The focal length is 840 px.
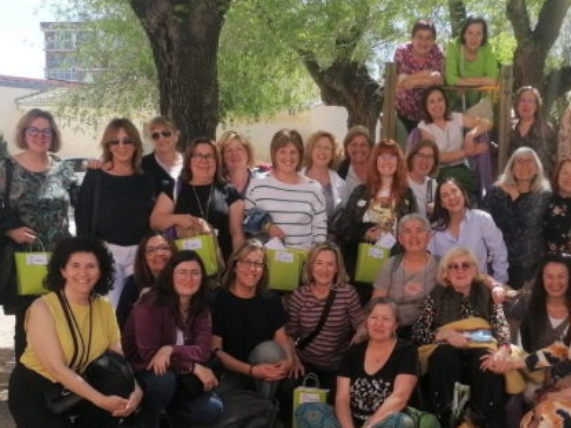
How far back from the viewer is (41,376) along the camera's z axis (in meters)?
4.81

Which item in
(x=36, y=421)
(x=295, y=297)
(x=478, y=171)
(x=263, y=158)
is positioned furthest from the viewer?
(x=263, y=158)

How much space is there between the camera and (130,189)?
19.4 ft

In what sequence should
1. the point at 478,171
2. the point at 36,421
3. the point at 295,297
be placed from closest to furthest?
the point at 36,421 → the point at 295,297 → the point at 478,171

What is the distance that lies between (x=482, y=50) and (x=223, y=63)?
9942 mm

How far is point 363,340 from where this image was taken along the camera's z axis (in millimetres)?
4975

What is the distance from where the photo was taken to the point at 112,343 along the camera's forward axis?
4.92 metres

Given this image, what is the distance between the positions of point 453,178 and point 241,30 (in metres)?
9.41

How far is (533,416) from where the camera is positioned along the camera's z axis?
15.2 feet

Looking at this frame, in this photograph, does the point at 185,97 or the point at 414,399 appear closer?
the point at 414,399

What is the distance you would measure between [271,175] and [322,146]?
533 mm

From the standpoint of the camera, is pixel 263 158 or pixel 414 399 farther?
pixel 263 158

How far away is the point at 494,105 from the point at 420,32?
38.7 inches

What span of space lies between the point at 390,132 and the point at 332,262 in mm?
2460

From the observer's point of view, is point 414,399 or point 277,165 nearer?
point 414,399

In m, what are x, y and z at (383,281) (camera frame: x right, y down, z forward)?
(0.64, 0.44, 5.48)

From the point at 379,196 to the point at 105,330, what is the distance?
215 centimetres

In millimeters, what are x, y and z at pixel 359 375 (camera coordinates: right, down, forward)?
(436, 944, 4899)

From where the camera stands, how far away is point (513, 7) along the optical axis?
1438cm

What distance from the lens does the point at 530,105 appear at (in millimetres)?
6915

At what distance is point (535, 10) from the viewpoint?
16.0 meters

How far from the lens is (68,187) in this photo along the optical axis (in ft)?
20.5

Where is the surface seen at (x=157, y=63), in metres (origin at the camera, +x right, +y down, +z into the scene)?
(-1.16, -1.39, 8.11)
